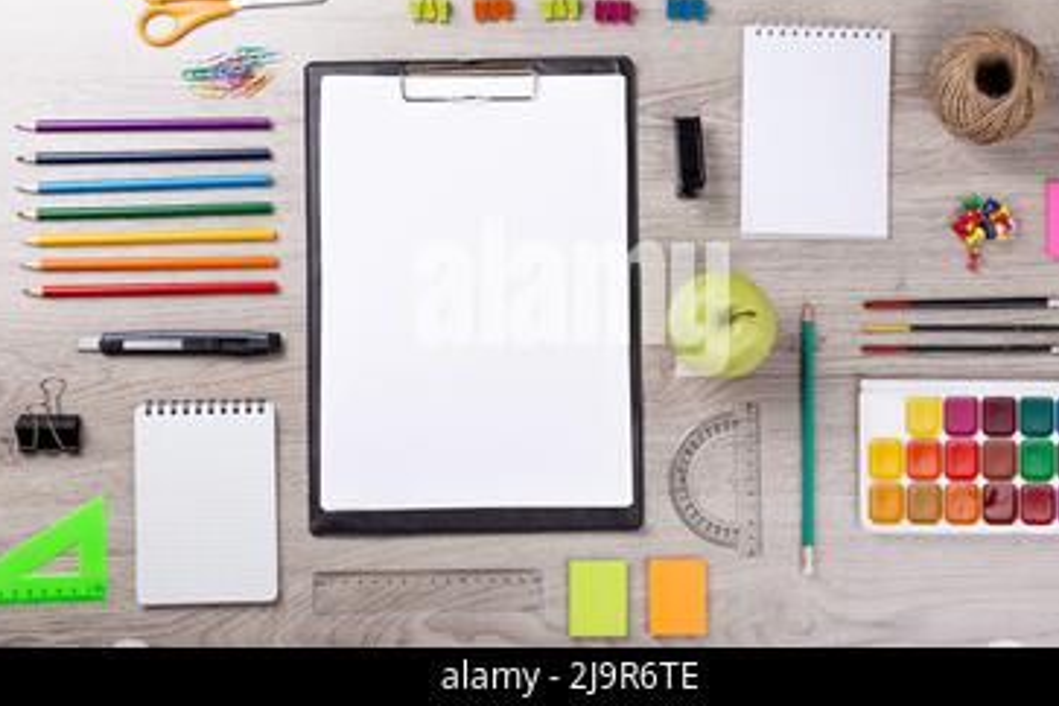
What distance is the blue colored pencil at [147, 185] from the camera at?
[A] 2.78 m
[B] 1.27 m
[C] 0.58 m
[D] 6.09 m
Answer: [B] 1.27 m
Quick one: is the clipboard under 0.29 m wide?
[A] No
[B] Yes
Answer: [B] Yes
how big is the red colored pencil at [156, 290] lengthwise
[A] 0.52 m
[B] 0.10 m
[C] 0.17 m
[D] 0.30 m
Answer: [C] 0.17 m
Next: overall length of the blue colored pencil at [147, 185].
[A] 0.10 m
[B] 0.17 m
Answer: [B] 0.17 m
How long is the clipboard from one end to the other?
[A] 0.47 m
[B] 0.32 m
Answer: [B] 0.32 m
